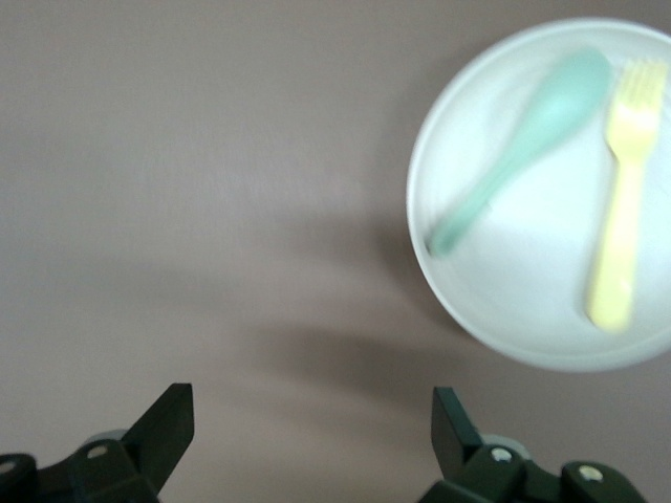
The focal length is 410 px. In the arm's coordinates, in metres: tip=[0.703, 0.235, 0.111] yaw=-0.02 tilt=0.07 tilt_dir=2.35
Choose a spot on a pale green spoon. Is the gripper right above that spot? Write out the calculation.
Pale green spoon: at (569, 94)
Spot straight below the gripper: (333, 341)
Gap right in the image: about 0.145 m
Gap up in the image: about 0.151 m
Image right, in the arm's axes = (cos(yaw), sin(yaw)) = (cos(-0.02), sin(-0.02)) = (1.000, -0.020)
Image up, in the arm's axes = (-sin(yaw), cos(yaw)) = (0.020, 1.000)
Move = gap right * image right + gap up * image up = 0.145 * (1.000, -0.020) + 0.151 * (0.020, 1.000) = (0.148, 0.148) m
Goal = tip + move = (0.703, 0.235) + (0.148, 0.148) = (0.851, 0.383) m
Length of the move = sqrt(0.148^2 + 0.148^2) = 0.209 m
Lined up (within 0.02 m)? 0.209 >= 0.02, so no
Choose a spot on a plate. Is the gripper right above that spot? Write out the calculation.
Plate: at (511, 283)
Spot straight below the gripper: (333, 341)
Gap right in the image: about 0.118 m
Gap up in the image: about 0.037 m
Image right, in the arm's axes = (cos(yaw), sin(yaw)) = (cos(-0.02), sin(-0.02)) = (1.000, -0.020)
Image up, in the arm's axes = (-sin(yaw), cos(yaw)) = (0.020, 1.000)
Move = gap right * image right + gap up * image up = 0.118 * (1.000, -0.020) + 0.037 * (0.020, 1.000) = (0.119, 0.035) m
Goal = tip + move = (0.703, 0.235) + (0.119, 0.035) = (0.822, 0.270) m
Length of the move = sqrt(0.119^2 + 0.035^2) = 0.124 m
Lined up (within 0.02 m)? 0.124 >= 0.02, so no
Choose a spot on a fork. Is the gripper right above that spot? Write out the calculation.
Fork: at (632, 128)
Spot straight below the gripper: (333, 341)
Gap right in the image: about 0.189 m
Gap up in the image: about 0.134 m
Image right, in the arm's axes = (cos(yaw), sin(yaw)) = (cos(-0.02), sin(-0.02)) = (1.000, -0.020)
Image up, in the arm's axes = (-sin(yaw), cos(yaw)) = (0.020, 1.000)
Move = gap right * image right + gap up * image up = 0.189 * (1.000, -0.020) + 0.134 * (0.020, 1.000) = (0.192, 0.130) m
Goal = tip + move = (0.703, 0.235) + (0.192, 0.130) = (0.895, 0.365) m
Length of the move = sqrt(0.192^2 + 0.130^2) = 0.232 m
Lined up (within 0.02 m)? 0.232 >= 0.02, so no
